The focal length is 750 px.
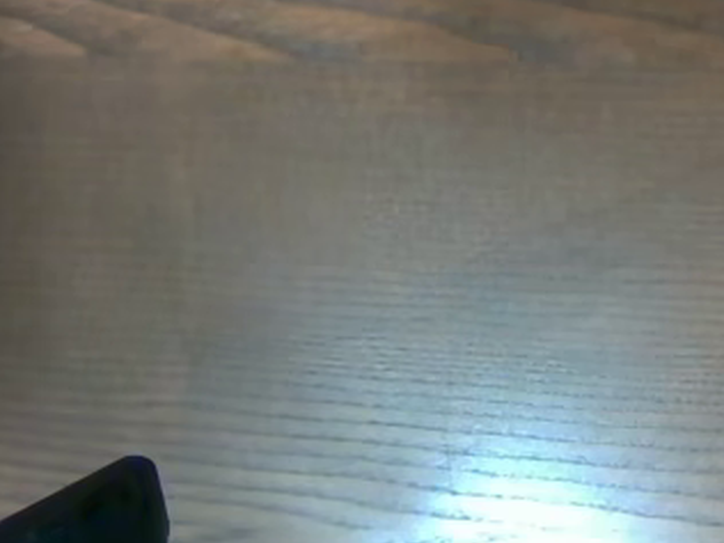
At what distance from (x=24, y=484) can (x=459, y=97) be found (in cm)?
22.4

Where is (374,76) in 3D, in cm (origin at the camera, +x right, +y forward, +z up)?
(0.5, 27.8, 7.2)

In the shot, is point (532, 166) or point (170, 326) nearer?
point (532, 166)

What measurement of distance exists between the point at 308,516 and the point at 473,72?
181 mm

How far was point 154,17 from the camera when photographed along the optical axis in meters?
0.291

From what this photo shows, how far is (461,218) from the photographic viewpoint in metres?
0.278

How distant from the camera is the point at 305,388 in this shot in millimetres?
296

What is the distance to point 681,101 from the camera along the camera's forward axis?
25.7 cm

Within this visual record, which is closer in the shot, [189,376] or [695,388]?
[695,388]

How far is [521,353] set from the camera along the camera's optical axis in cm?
27.9

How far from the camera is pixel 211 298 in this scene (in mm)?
299

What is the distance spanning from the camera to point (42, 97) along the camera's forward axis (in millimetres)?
302

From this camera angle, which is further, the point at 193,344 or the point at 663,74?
the point at 193,344

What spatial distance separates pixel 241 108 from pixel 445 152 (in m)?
0.077

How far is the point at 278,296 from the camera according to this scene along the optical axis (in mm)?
294

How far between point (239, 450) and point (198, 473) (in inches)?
0.73

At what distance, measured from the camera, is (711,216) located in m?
0.260

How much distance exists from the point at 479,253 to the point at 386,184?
4.4 centimetres

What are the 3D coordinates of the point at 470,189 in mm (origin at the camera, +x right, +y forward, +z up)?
(41, 276, 31)

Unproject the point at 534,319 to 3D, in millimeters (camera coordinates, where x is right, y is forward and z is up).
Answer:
(66, 277, -18)

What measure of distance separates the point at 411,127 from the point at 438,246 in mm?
46
